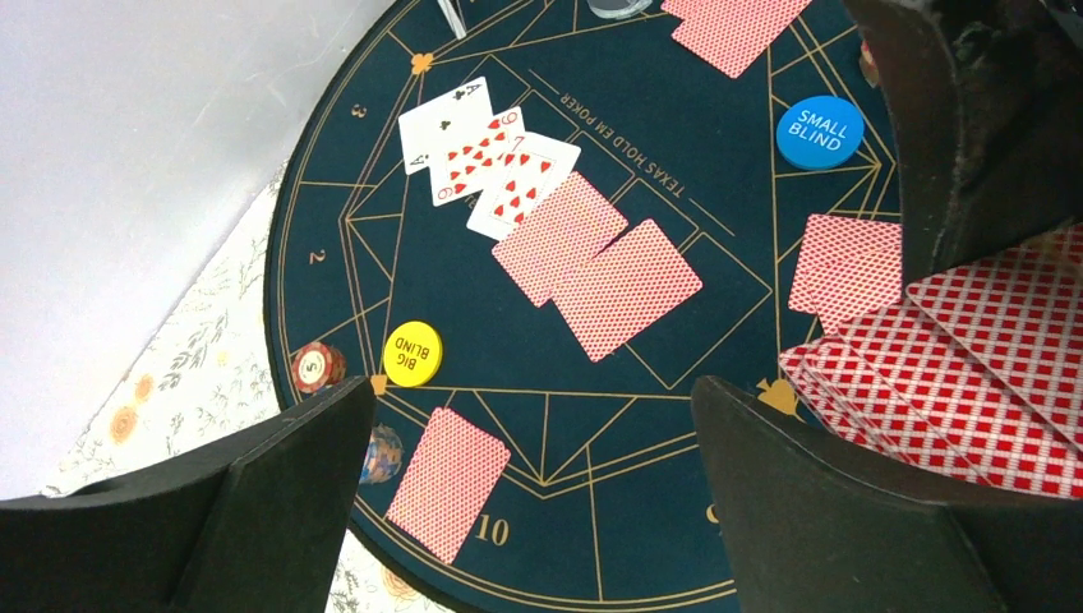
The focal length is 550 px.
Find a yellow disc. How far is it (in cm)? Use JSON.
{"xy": [411, 350], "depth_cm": 42.0}
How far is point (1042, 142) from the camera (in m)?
0.10
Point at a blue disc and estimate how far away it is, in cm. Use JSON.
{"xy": [821, 127], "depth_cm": 34.5}
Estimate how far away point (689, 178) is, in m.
0.38
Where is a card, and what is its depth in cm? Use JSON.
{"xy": [539, 165], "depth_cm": 42.1}
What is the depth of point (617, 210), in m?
0.39
